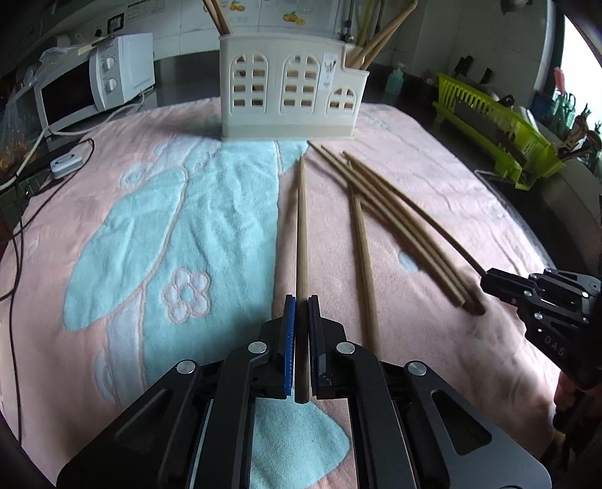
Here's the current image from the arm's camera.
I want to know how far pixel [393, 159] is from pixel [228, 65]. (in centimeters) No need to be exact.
Best guess: 25 centimeters.
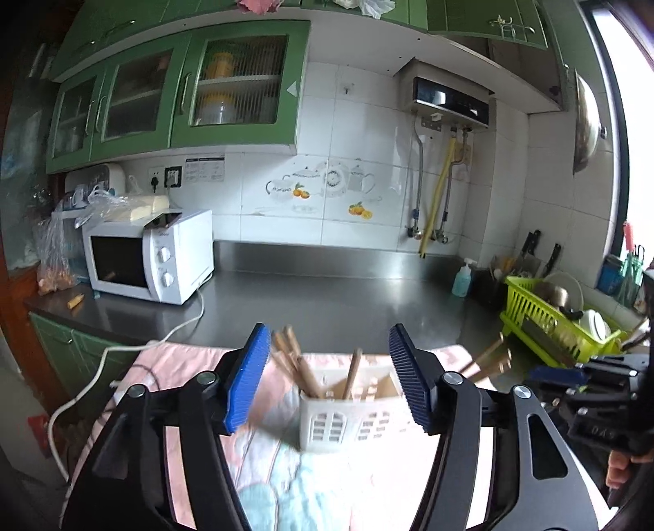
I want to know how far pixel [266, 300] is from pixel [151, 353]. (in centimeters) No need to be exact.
Best guess: 41 centimeters.
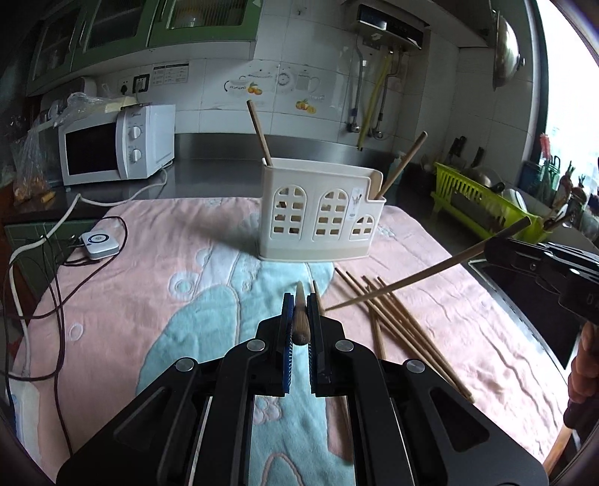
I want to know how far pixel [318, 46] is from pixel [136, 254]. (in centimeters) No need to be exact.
Best guess: 108 centimeters.
